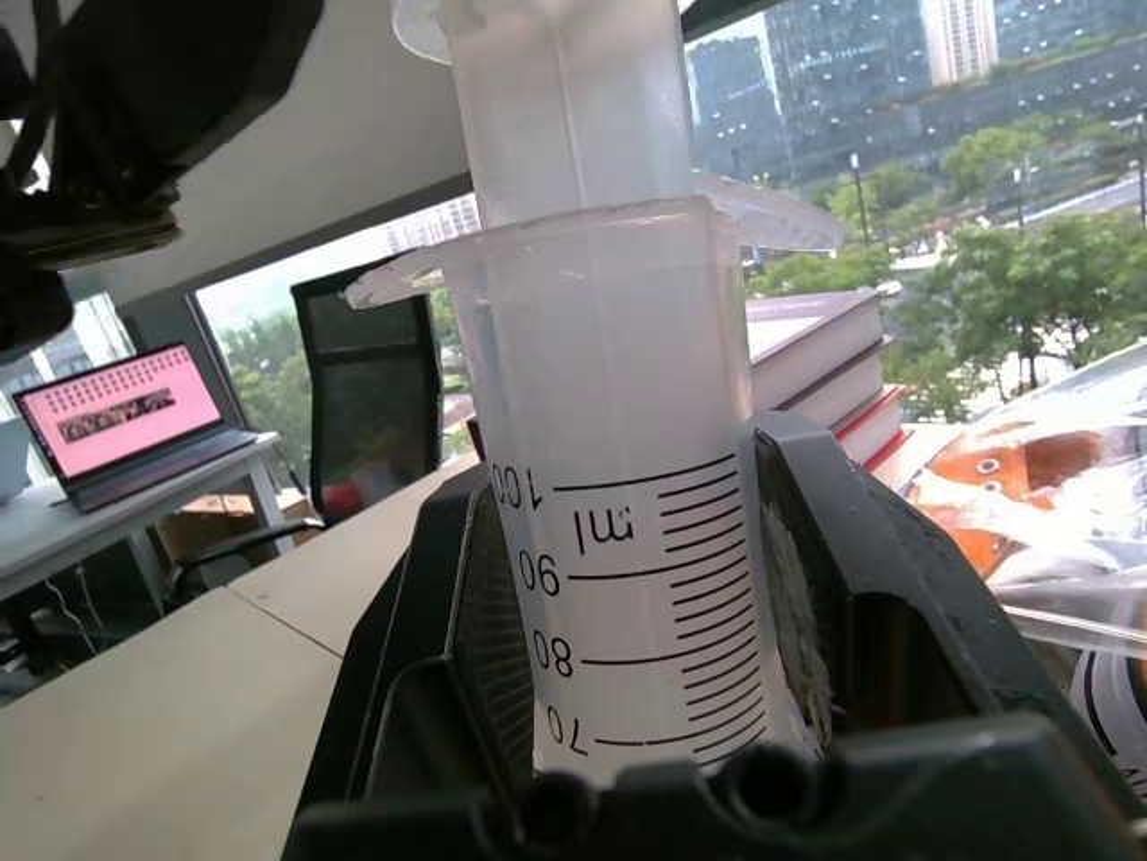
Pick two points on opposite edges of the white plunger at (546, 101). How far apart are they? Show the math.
Actual size ≈ 2.6 cm
Endpoints: (461, 112), (687, 84)
Size in the image = sqrt((687 - 461)^2 + (112 - 84)^2) = 228 px
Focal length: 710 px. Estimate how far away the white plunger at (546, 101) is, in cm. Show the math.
Distance from the camera = focal length * actual size / size in the image = 710 * 2.6 / 228 = 8.1 cm
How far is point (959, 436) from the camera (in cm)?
35.1
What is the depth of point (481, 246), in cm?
7.9
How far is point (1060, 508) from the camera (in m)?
0.265
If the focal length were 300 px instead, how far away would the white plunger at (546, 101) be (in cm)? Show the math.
Distance from the camera = focal length * actual size / size in the image = 300 * 2.6 / 228 = 3.4 cm
